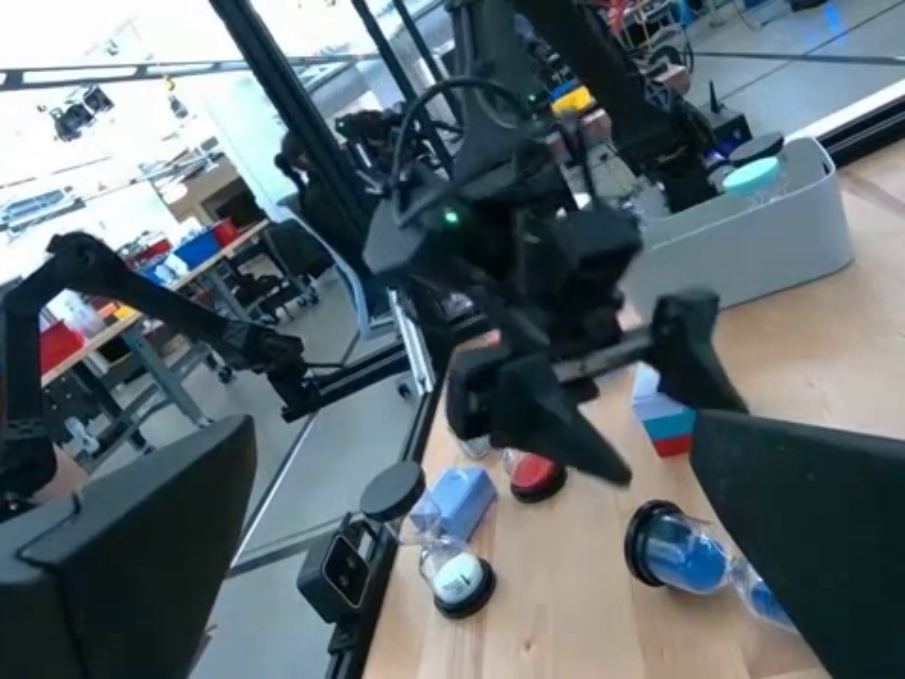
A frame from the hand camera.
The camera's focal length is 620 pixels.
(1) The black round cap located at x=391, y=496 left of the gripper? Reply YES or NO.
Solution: YES
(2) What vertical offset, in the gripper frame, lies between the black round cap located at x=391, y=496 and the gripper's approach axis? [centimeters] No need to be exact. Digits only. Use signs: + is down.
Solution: +17
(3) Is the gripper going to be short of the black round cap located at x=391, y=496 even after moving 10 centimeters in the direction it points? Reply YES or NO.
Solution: YES
